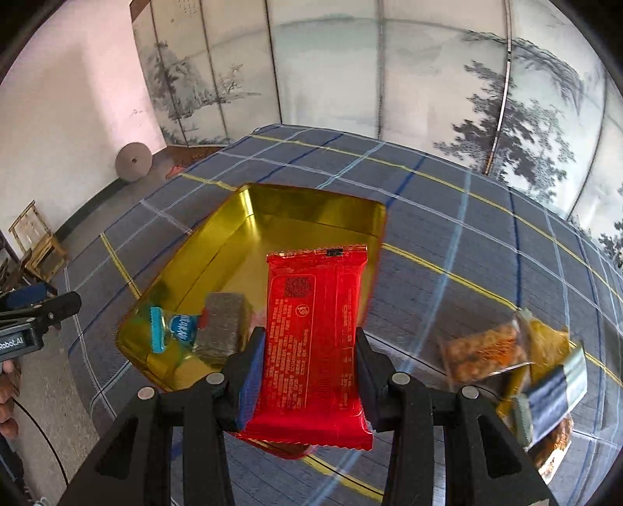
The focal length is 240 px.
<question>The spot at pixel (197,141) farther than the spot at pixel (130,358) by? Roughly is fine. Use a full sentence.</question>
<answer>The range offset of the spot at pixel (197,141) beyond the spot at pixel (130,358) is 135 centimetres.</answer>
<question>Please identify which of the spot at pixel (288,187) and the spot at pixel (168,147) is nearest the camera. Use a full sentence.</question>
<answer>Checking the spot at pixel (288,187) against the spot at pixel (168,147), the one with less depth is the spot at pixel (288,187).</answer>
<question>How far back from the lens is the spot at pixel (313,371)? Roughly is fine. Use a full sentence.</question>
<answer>From the lens, the spot at pixel (313,371) is about 10 centimetres away.</answer>
